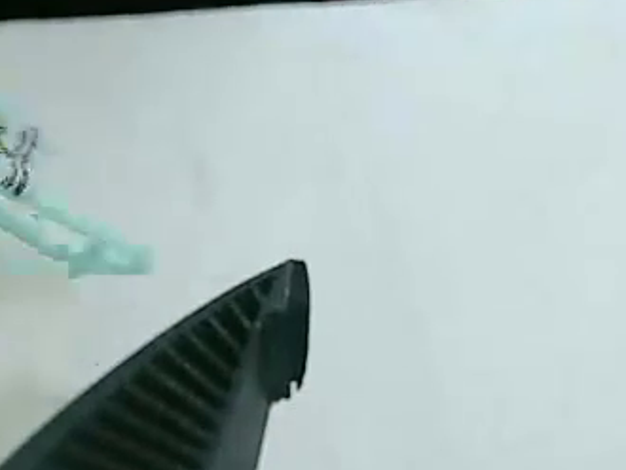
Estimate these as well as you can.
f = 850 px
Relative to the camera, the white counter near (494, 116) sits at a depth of 41.7 cm.
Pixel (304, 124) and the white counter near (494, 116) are 9.5 cm apart.
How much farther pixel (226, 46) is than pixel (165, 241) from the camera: 8.9 cm.
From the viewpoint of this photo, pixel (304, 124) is 41.1 cm away.
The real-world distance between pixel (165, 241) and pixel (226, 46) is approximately 13.7 cm.
